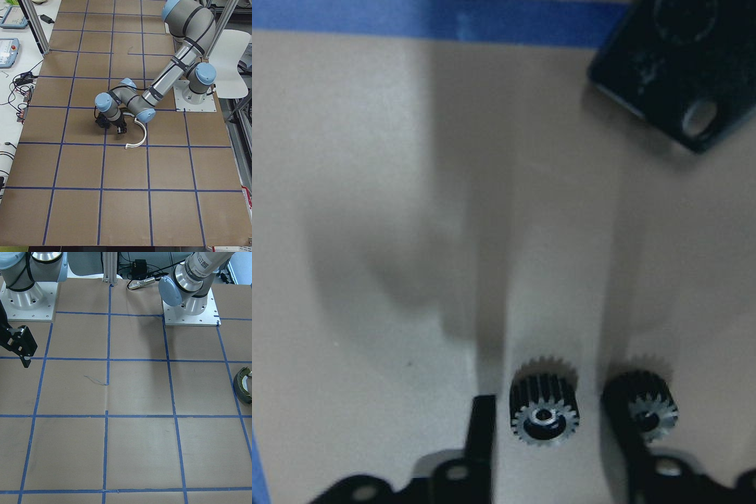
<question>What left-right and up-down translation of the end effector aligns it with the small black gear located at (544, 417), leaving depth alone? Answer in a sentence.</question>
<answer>Go 0.001 m left and 0.003 m up.</answer>
